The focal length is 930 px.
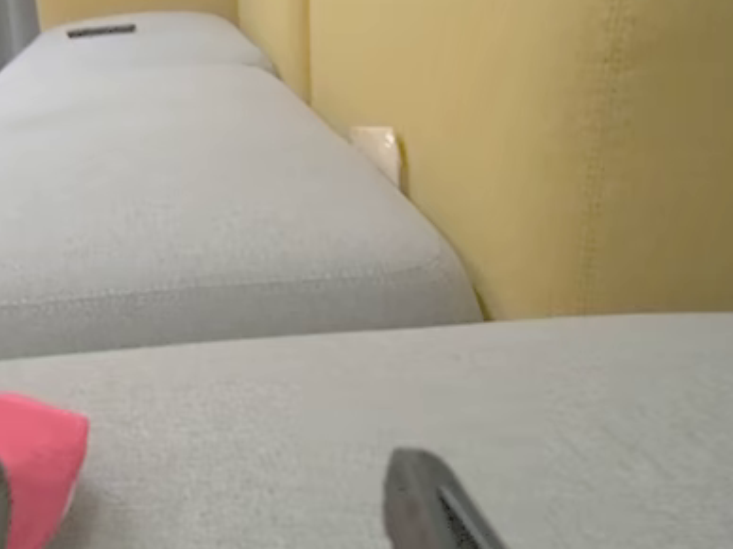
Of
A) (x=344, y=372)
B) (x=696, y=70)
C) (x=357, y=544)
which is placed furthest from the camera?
(x=696, y=70)

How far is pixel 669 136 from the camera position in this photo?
642 mm

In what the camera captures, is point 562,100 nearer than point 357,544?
No

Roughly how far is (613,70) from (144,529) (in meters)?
0.455

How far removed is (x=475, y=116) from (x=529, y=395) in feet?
1.441

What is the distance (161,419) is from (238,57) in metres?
1.485

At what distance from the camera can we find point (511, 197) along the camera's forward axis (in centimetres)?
73.8

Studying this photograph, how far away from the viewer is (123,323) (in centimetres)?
65.6

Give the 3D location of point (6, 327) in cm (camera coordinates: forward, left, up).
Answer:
(63.9, 25.6, -3.5)

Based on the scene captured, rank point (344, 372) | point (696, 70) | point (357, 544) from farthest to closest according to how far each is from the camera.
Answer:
1. point (696, 70)
2. point (344, 372)
3. point (357, 544)

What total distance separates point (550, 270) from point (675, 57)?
0.157 metres

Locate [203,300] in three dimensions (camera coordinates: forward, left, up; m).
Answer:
(0.671, 0.117, -0.018)

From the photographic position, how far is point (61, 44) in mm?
1966

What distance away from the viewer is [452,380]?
425 mm

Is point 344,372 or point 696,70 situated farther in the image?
point 696,70

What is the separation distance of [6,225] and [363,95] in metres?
0.617

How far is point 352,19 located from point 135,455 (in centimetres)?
105.7

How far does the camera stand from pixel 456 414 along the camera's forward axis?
0.393 metres

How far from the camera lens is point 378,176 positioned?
3.106ft

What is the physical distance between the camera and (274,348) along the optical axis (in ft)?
1.525

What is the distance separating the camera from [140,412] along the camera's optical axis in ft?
1.258

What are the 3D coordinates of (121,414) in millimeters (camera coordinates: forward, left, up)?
(383, 103, -59)
